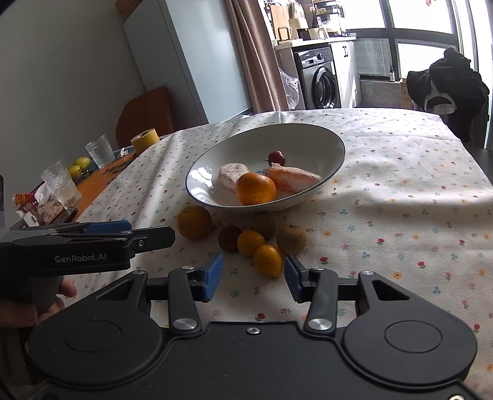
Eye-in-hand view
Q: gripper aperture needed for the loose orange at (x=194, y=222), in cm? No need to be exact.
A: About 4 centimetres, judging by the image.
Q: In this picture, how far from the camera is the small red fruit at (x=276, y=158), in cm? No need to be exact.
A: 30 centimetres from the camera.
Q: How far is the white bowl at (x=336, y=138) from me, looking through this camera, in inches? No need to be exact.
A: 11 inches.
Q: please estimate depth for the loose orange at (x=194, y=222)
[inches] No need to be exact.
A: I'd estimate 9 inches.
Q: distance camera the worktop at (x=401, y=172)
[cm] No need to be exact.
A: I'd say 24 centimetres.
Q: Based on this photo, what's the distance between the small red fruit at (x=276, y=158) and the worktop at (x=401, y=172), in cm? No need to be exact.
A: 16 centimetres or so.
